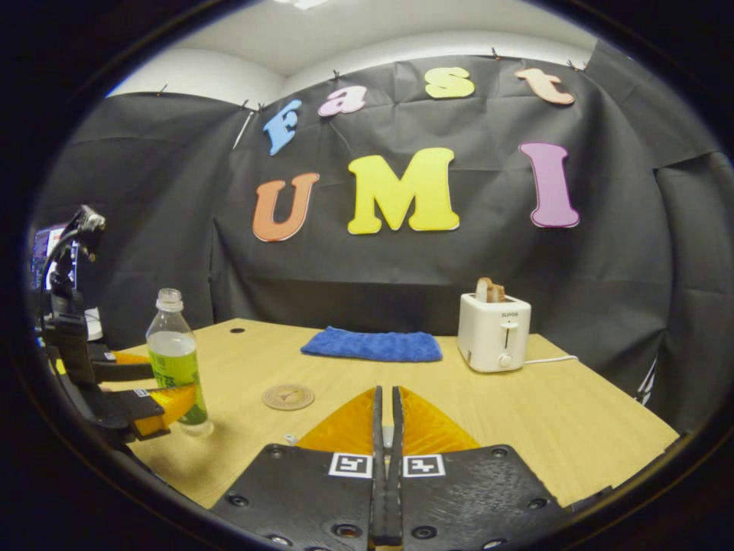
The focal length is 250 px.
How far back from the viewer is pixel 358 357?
0.55 meters

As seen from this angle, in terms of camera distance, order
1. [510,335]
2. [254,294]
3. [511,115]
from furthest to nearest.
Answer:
[254,294] > [511,115] > [510,335]

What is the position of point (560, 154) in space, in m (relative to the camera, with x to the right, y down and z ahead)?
(0.545, -0.410, 0.452)

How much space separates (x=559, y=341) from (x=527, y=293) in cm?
20.5

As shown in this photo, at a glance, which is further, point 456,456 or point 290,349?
point 290,349

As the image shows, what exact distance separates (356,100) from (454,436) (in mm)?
1207

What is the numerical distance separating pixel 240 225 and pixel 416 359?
0.95 m

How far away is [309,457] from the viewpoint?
6.3 centimetres

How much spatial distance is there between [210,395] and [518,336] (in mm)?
599

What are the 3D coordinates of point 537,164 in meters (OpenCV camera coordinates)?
(0.469, -0.367, 0.493)

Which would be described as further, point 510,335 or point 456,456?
point 510,335

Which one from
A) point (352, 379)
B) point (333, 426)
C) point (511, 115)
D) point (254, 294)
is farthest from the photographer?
point (254, 294)

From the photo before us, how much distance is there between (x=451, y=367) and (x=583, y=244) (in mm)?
530

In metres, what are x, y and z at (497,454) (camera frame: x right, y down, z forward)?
(0.044, 0.072, 0.054)

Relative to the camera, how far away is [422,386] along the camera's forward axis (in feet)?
1.33

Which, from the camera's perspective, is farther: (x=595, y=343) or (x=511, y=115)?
(x=511, y=115)

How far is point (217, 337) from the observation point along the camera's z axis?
2.139 ft

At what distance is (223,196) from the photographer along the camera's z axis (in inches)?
41.62

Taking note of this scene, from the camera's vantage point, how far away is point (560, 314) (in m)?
0.53

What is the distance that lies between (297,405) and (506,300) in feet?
1.61

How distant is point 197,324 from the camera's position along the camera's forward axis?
964 mm

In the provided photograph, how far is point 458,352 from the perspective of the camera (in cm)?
55.9

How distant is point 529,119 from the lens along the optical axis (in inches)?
19.92
